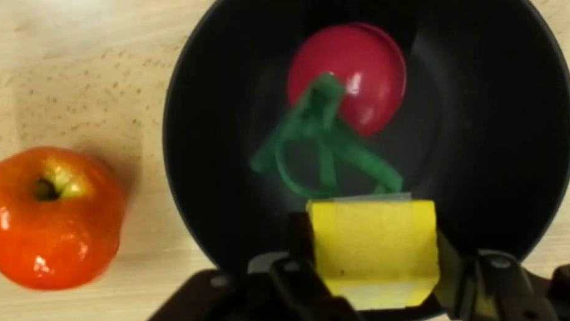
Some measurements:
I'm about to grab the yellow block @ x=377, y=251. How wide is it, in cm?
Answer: 4
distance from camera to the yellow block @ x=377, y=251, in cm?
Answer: 15
